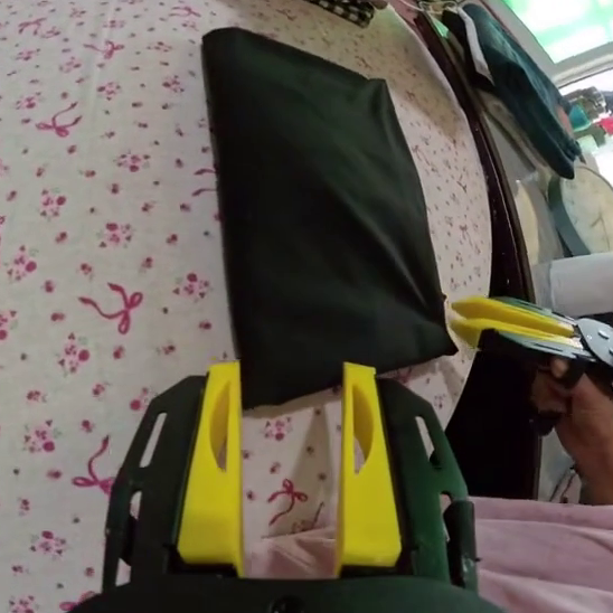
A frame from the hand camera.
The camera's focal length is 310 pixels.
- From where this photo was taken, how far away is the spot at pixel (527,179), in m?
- 0.640 meters.
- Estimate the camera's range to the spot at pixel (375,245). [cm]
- About 27.4 centimeters from the camera.
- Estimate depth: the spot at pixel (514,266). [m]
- Somewhere near 0.508 meters.
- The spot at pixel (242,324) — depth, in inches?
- Close to 8.1 inches.
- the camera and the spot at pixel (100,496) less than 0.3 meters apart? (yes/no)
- Yes
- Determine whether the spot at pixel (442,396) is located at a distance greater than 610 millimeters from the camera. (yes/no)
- No
